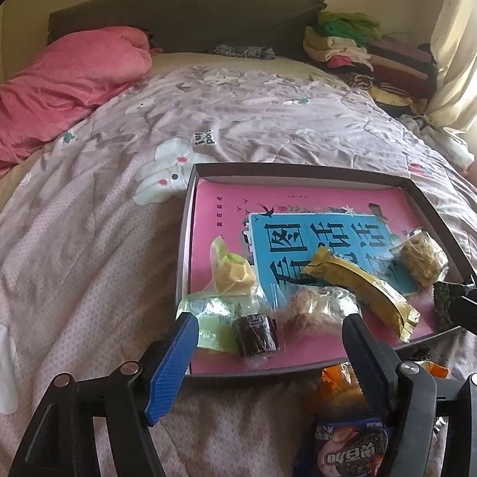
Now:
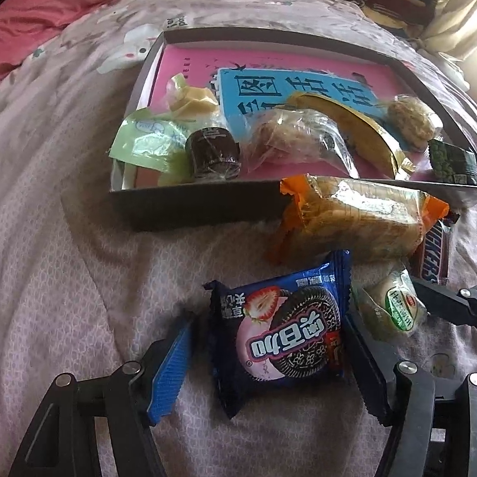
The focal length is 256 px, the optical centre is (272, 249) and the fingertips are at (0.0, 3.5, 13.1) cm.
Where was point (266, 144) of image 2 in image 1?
[299, 329]
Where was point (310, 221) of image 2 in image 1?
[338, 396]
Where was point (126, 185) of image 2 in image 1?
[190, 366]
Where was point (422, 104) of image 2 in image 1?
[430, 242]
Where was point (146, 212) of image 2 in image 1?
[207, 384]
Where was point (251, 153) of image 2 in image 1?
[284, 326]
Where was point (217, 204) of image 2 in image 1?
[262, 380]
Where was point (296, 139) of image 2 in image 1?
[323, 325]
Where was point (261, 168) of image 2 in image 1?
[294, 347]
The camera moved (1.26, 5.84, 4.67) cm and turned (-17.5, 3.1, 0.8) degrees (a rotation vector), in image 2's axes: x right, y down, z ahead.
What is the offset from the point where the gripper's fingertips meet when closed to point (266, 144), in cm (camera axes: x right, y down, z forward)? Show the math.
Same point in image 1: (299, 329)
Lens distortion: too large to triangulate
Estimated depth ≈ 12.9 cm
Right of the camera ≈ -0.3 cm
Down from the camera ≈ -5.6 cm
From the fingertips = (right, down, depth) - fingertips = (-0.3, -5.6, 12.9) - (0.0, 3.5, 13.1) = (-0.3, -9.1, -0.2) cm
If I closed now, would that point be between the fingertips? no
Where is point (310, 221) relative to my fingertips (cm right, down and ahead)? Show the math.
Same point in image 1: (338, 396)
Lens distortion: too large to triangulate
Estimated depth ≈ 11.2 cm
Right of the camera = (x - centre x) × depth / focal length = (310 - 272) × 11.2 / 256 = 1.7 cm
Down from the camera = (y - centre y) × depth / focal length = (221 - 249) × 11.2 / 256 = -1.2 cm
From the fingertips = (right, down, depth) - fingertips = (1.7, -1.2, 11.2) - (0.0, 3.5, 13.1) = (1.7, -4.7, -1.9) cm
If I closed now, would that point be between the fingertips? no
